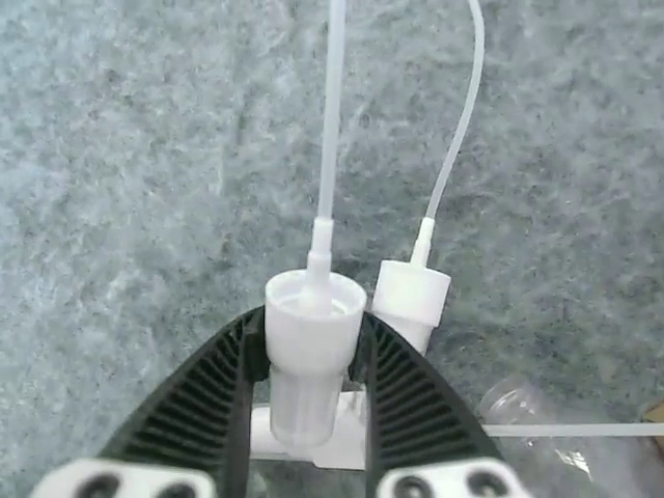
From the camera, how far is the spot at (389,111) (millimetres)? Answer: 179
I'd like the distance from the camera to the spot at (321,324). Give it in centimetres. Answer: 11.8
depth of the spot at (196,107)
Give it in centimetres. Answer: 18.4
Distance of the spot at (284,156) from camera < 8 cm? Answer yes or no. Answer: no
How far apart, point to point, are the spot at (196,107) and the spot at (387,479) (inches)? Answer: 6.1
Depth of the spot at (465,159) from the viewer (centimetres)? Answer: 17.7
